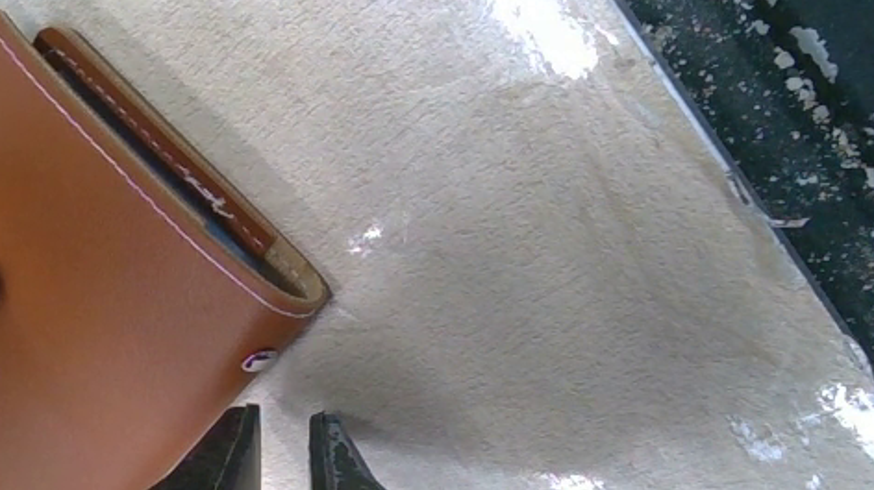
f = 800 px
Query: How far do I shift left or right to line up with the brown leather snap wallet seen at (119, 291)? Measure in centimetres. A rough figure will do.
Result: Left: 3 cm.
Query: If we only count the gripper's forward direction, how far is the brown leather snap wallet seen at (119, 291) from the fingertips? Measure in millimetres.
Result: ~16 mm.
